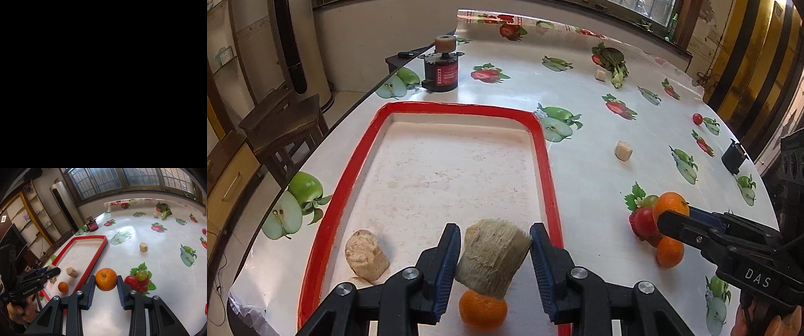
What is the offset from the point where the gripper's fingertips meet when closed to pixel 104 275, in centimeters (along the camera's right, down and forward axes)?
(-0.3, -1.0, -2.1)

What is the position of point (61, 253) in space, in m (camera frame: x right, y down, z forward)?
(-0.209, -0.020, 0.342)

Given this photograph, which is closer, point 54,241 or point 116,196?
point 116,196

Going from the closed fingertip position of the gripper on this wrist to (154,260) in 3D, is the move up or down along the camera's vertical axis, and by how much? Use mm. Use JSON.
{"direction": "up", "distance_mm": 27}

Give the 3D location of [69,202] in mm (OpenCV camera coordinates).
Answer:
(-859, -1324, 1442)

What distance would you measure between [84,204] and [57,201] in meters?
0.69

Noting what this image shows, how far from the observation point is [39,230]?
1.36m

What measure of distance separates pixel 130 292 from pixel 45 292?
32.5 cm

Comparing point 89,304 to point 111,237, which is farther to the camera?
point 111,237

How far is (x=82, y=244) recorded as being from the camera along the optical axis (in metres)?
0.36

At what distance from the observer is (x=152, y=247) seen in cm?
22.2

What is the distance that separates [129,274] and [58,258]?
0.31m

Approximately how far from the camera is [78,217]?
5.824 feet

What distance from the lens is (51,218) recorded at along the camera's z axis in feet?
4.73

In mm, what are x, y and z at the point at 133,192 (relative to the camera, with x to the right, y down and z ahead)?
(437, -1016, 884)

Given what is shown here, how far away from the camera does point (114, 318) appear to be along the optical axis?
13.4 centimetres

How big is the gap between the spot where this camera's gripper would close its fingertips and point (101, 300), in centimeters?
8.1

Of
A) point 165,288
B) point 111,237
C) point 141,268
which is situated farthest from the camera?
point 111,237

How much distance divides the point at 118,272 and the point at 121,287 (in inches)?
4.96

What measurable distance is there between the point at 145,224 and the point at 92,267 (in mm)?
301

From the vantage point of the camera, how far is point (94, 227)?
411mm

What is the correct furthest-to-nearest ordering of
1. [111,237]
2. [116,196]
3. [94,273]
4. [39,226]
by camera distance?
[39,226] > [116,196] > [111,237] > [94,273]

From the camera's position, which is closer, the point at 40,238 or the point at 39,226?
the point at 39,226

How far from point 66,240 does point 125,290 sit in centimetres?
158.3

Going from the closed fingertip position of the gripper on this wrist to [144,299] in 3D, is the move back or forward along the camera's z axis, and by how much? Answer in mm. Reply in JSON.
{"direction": "back", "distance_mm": 64}

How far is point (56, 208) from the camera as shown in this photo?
4.996ft

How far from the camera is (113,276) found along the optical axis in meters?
0.11
